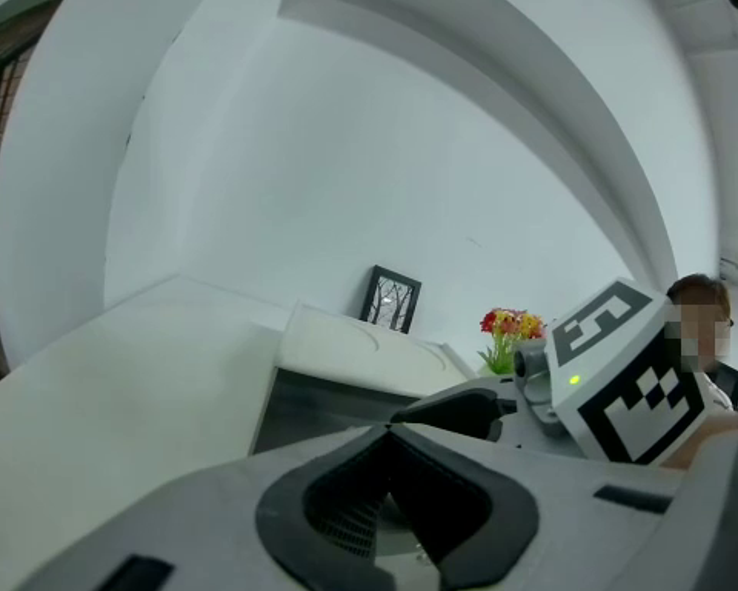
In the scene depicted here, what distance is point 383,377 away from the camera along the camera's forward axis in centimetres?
21.7

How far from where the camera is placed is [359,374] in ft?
0.670

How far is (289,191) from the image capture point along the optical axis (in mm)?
406

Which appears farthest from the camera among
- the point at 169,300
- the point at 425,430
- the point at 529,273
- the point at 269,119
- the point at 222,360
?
the point at 529,273

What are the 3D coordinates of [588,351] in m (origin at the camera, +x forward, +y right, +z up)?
(0.073, 0.093, -0.022)

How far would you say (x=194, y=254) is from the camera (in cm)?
39.7

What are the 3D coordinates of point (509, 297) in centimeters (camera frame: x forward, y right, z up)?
(56.7, 38.0, -0.2)

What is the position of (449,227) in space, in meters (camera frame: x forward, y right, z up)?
(0.483, 0.175, 0.152)

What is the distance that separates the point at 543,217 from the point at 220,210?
759mm

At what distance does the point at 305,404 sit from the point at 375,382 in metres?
0.077

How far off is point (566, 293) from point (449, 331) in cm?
46.1

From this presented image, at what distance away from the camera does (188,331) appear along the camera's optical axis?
10.42 inches

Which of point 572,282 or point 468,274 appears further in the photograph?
point 572,282

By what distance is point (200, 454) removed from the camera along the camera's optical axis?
0.445 feet

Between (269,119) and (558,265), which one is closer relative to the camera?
(269,119)

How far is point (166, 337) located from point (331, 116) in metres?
0.446

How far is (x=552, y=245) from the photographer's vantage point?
0.554 metres

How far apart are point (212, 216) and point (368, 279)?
327 mm

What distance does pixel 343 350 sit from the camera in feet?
0.785

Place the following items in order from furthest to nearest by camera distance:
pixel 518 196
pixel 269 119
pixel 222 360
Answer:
1. pixel 518 196
2. pixel 269 119
3. pixel 222 360

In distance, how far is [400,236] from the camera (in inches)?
18.44

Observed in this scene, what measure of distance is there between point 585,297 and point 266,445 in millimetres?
995

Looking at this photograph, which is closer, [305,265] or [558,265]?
[305,265]
